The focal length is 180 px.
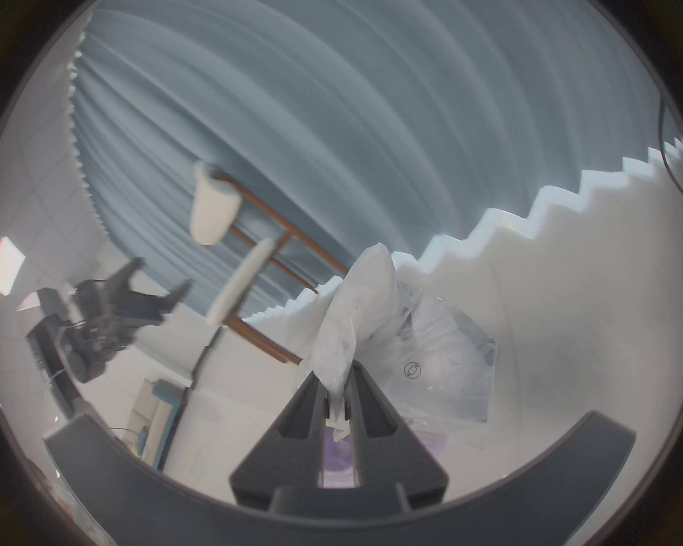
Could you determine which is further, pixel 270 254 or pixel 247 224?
pixel 247 224

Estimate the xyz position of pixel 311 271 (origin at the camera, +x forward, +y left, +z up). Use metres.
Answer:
(0.962, 0.150, 0.014)

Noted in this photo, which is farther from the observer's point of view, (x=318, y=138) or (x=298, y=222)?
(x=298, y=222)

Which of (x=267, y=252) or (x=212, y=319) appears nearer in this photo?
(x=212, y=319)

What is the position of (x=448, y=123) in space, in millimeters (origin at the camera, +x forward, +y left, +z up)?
(335, -268, 374)

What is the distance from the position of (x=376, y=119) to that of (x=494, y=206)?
1.434 feet

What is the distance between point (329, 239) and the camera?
2.458 feet

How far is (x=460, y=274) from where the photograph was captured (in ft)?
1.612

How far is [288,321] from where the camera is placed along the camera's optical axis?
114.1cm

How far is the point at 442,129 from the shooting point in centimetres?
34.3

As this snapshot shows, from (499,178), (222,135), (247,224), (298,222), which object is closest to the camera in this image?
(499,178)

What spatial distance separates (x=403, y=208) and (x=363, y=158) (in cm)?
18.8

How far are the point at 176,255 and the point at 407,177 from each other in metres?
1.696

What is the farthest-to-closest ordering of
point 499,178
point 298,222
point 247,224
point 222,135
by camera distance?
point 247,224 > point 298,222 > point 222,135 > point 499,178

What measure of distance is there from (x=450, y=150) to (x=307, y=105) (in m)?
0.381

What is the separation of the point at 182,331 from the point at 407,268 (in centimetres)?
414.6

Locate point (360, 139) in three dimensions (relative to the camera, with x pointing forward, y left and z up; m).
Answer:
(0.431, -0.056, 0.364)

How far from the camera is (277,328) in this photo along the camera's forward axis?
1204 millimetres

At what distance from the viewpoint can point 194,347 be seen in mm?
2933

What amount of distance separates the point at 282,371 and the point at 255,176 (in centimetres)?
89.7

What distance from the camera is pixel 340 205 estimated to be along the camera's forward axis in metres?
0.617

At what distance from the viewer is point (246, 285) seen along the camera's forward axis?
491 mm

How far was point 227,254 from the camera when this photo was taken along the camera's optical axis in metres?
0.963
